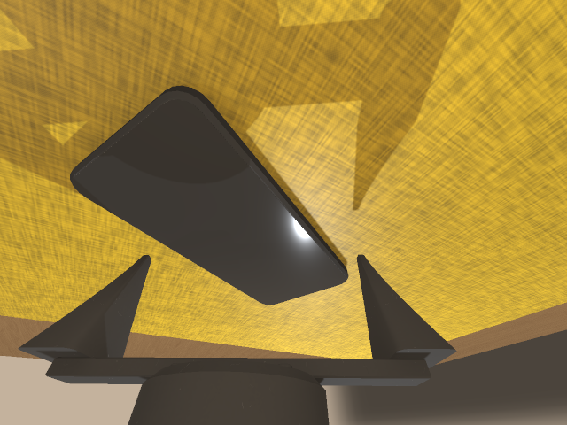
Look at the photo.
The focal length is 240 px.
The distance between the lens and the point at 63,21 is 3 inches.
The distance from the camera to the point at 235,191 is 4 inches.
Of the point at 307,241 and the phone seen at 207,199, the more remote from the camera is the point at 307,241.
The distance between the camera and the point at 19,305 comes out to 7 inches.
Going straight from the phone seen at 207,199 to the point at 451,104 covers 4 inches.
